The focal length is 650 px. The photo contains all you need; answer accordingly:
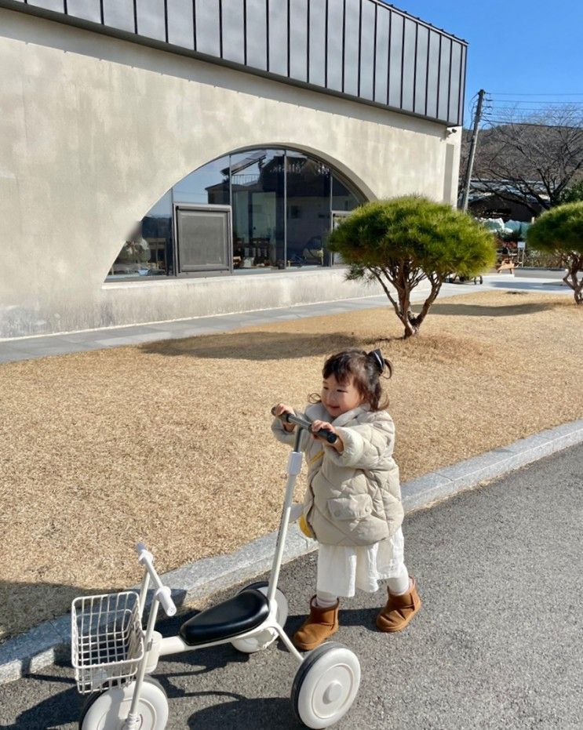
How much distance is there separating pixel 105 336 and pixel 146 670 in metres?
8.75

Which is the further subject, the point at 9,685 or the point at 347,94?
the point at 347,94

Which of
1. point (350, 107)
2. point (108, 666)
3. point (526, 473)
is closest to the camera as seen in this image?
point (108, 666)

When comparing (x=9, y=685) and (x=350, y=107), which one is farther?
(x=350, y=107)

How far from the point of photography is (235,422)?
5621mm

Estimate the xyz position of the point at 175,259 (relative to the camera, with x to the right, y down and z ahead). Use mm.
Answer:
(-2297, -2095, 12812)

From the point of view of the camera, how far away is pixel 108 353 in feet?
29.0

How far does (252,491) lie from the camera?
437 centimetres

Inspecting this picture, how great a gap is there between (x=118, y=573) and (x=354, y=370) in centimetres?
170

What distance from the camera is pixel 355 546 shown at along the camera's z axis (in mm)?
2719

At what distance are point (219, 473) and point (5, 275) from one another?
691 centimetres

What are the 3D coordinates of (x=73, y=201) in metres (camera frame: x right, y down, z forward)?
(-3.55, -2.67, 10.55)

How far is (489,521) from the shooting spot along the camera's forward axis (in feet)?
13.8

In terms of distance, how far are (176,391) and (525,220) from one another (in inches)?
1999

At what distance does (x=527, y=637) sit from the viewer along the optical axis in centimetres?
300

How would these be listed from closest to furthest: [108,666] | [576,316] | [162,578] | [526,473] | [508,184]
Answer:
[108,666] < [162,578] < [526,473] < [576,316] < [508,184]

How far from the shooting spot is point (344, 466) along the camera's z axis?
2471 mm

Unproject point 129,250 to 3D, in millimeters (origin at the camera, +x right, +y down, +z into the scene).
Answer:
(-2980, -2102, 11883)

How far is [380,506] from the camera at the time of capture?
2.68 meters

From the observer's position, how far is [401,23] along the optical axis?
52.7 ft

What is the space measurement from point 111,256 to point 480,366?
6.61m

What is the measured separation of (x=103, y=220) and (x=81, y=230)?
48 cm

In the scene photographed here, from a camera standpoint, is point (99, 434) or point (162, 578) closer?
point (162, 578)
